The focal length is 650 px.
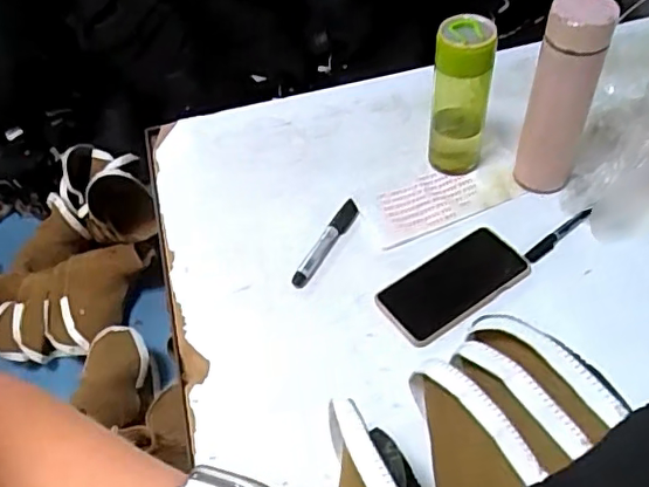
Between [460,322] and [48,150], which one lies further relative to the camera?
[48,150]

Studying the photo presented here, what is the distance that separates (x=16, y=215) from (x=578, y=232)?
1619 mm

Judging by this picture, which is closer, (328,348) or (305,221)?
(328,348)

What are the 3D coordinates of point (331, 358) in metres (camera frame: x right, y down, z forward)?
(0.007, 0.119, 0.674)

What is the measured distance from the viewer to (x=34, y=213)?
6.129 feet

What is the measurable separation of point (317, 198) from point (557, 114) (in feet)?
0.963

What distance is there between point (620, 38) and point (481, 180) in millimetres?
448

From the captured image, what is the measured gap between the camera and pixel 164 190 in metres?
0.841

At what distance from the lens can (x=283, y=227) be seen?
78.4cm

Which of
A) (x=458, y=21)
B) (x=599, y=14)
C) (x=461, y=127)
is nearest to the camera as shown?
(x=599, y=14)

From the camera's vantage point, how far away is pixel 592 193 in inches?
29.22

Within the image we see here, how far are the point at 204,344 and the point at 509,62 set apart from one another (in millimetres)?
621

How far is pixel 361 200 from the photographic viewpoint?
802mm

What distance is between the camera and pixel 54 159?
1.733 m

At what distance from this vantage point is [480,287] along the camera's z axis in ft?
2.297

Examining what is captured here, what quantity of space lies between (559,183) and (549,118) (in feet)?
0.287

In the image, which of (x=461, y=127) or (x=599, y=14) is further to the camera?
(x=461, y=127)

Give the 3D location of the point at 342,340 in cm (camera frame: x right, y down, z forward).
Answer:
(1.8, 10.1, 68.5)

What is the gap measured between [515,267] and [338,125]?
1.097 feet

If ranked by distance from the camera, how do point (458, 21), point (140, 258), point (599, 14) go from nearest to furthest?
point (599, 14) → point (458, 21) → point (140, 258)

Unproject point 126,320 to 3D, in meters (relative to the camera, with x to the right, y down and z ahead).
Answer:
(-0.469, 0.182, 1.551)

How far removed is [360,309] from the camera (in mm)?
704

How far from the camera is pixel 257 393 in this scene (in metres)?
0.672
